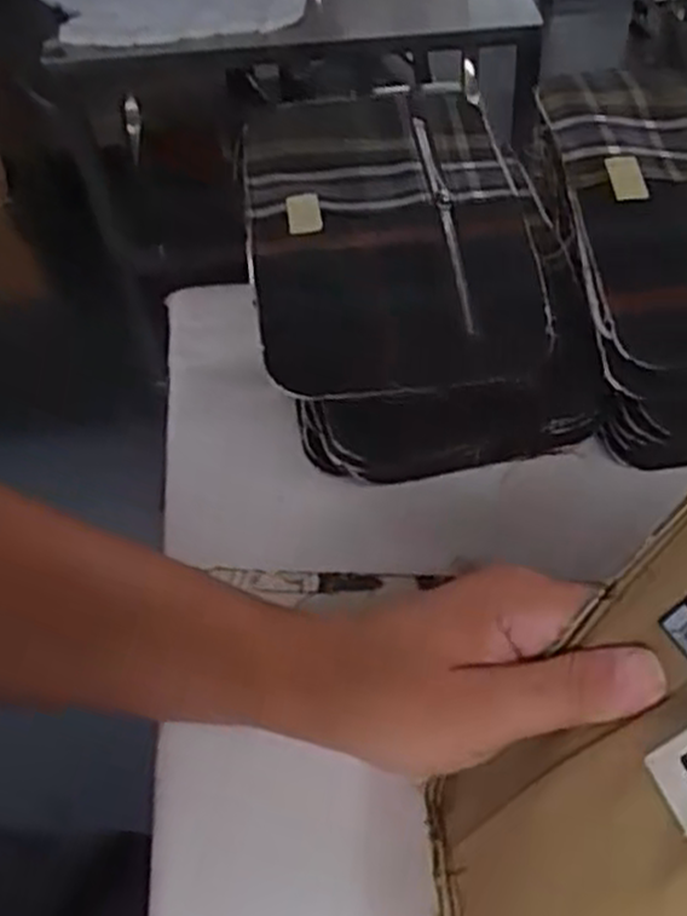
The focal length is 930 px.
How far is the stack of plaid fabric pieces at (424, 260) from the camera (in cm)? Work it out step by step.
Endpoints: (379, 93), (454, 472)
Real size ~ 19.5 cm
Size in the image = sqrt((454 - 379)**2 + (472 - 93)**2) = 386 px
Depth = focal length * real size / size in the image = 930 * 19.5 / 386 = 47.0 cm
